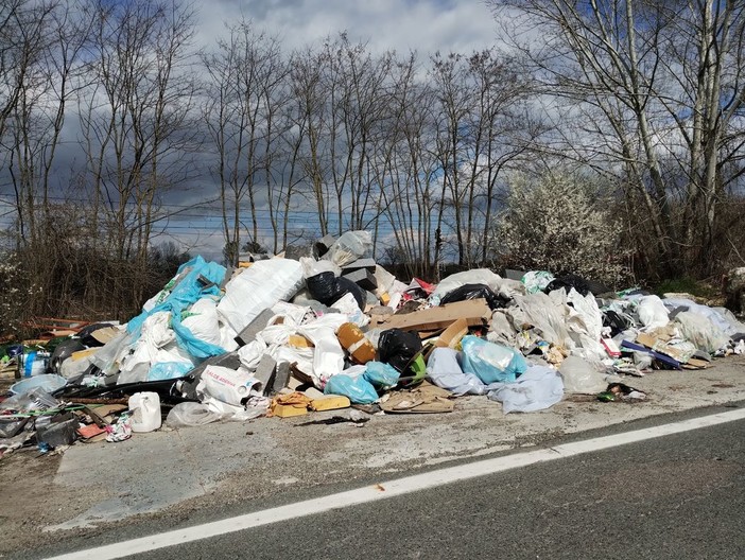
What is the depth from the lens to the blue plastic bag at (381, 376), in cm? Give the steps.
Opposite edges: (362, 375), (400, 375)
True size across the view ≈ 37.5 cm
Size in pixels = 400 - 362 = 38 px
Focal length ≈ 570 px
Depth = focal length × true size / size in pixels = 570 × 37.5 / 38 = 562.5 cm
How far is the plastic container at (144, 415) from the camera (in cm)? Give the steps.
Opposite edges: (144, 391), (144, 433)
True size across the view ≈ 36.2 cm
Size in pixels = 433 - 391 = 42 px
Depth = focal length × true size / size in pixels = 570 × 36.2 / 42 = 491.3 cm
